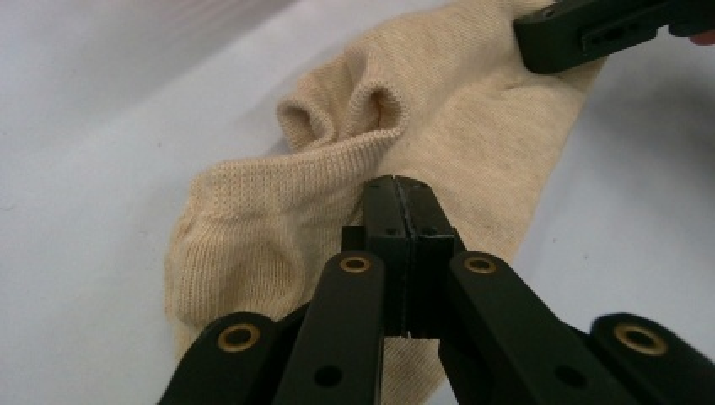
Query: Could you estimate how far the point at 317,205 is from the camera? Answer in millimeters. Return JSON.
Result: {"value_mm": 83}
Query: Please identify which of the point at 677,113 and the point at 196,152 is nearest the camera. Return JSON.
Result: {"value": "point at 196,152"}
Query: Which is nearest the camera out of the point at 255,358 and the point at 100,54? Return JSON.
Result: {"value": "point at 255,358"}
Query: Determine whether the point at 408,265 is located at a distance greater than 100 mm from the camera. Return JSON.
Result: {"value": false}
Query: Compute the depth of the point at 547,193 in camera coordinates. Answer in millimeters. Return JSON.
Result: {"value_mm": 137}
